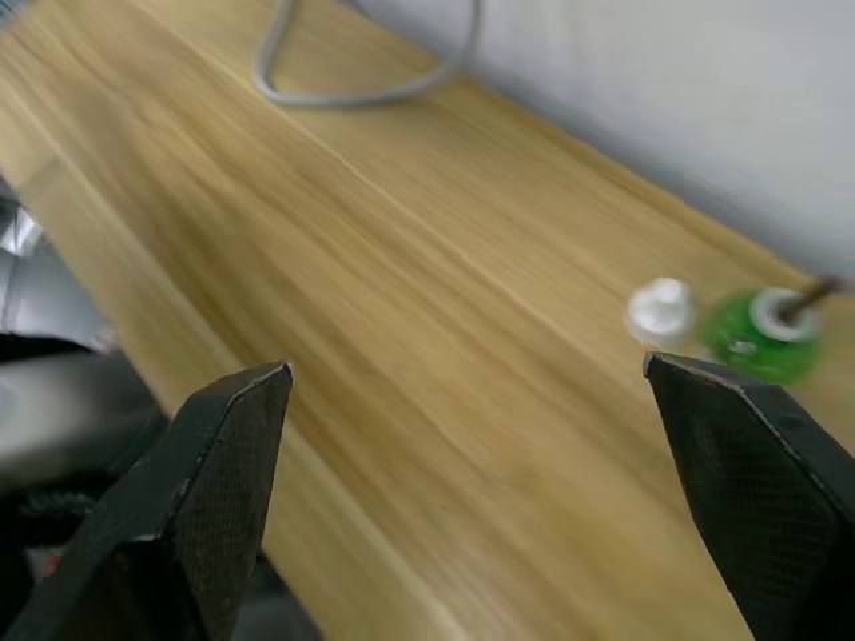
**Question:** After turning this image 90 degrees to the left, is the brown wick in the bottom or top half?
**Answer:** Top.

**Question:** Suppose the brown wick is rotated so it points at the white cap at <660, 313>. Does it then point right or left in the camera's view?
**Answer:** Left.

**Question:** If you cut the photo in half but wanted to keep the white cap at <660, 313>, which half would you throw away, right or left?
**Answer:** Left.

